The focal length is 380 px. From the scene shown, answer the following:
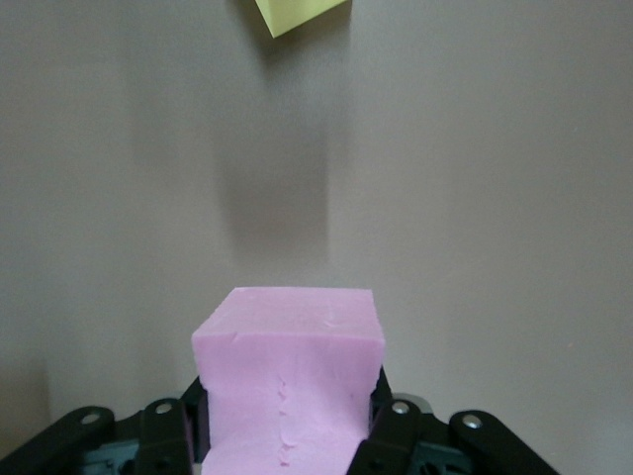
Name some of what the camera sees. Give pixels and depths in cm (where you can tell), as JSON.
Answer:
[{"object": "yellow block", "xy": [297, 11]}, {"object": "pink block", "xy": [287, 360], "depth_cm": 12.4}]

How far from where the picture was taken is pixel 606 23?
0.265 meters

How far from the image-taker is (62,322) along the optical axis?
28.0 centimetres

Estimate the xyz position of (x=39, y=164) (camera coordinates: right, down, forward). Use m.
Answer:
(-0.191, -0.052, 0.259)

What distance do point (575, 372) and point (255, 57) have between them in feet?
1.142

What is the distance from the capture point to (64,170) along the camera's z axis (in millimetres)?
260

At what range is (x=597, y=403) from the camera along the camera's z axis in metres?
0.320

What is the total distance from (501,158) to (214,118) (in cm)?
20.7

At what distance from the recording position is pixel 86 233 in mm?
269

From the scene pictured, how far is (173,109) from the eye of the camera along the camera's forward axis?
0.845 ft

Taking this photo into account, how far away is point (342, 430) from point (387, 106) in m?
0.213

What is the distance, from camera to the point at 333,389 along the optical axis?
126 mm

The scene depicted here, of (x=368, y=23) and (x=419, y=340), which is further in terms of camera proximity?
(x=419, y=340)

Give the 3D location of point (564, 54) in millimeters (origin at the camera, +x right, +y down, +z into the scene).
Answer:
(172, -131, 267)

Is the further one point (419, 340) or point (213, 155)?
point (419, 340)

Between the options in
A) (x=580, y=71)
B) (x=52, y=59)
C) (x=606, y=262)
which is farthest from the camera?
(x=606, y=262)

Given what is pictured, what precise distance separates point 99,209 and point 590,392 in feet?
1.353

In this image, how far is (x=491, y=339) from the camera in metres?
0.304
